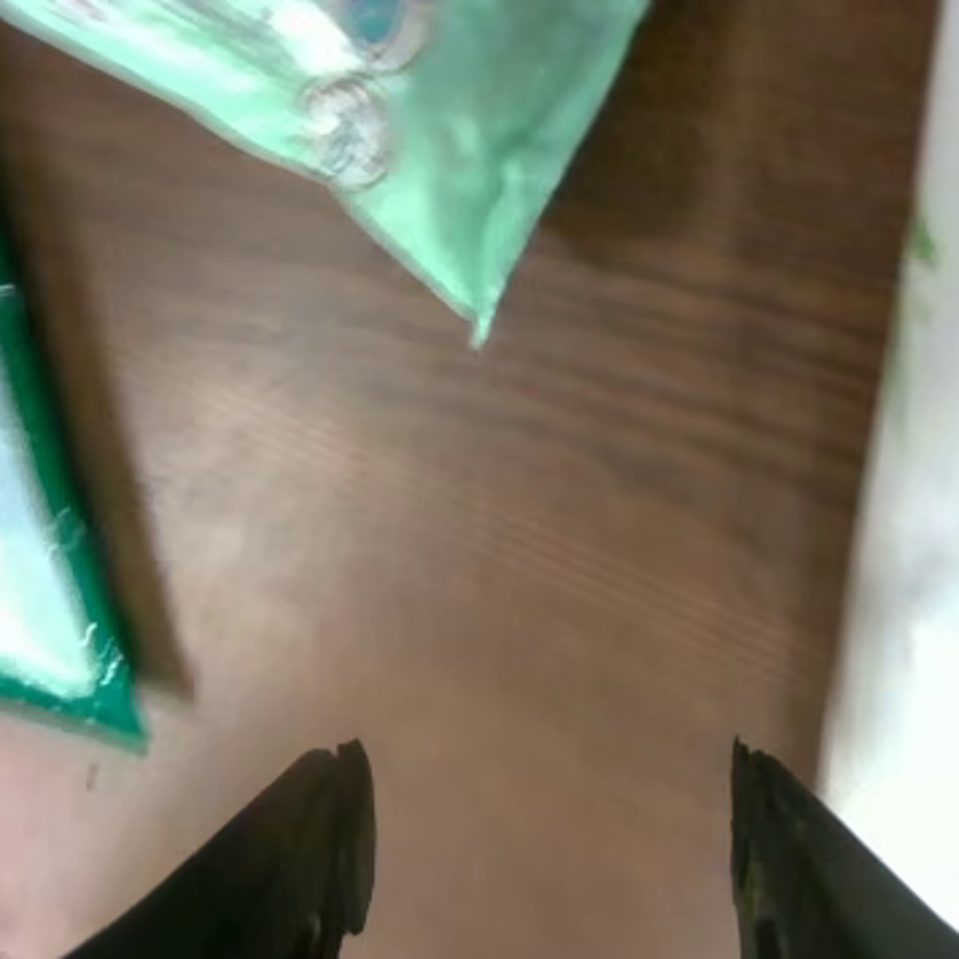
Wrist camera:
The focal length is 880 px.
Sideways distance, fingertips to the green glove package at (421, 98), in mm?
13 millimetres left
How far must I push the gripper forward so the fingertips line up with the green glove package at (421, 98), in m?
0.040 metres
